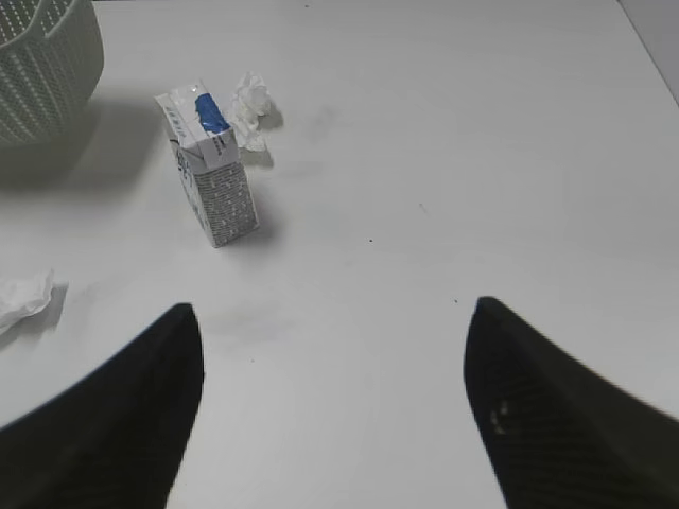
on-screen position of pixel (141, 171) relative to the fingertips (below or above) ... above
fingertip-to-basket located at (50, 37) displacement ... 20 cm to the left, 5 cm up and 30 cm forward
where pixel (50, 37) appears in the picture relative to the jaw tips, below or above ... above
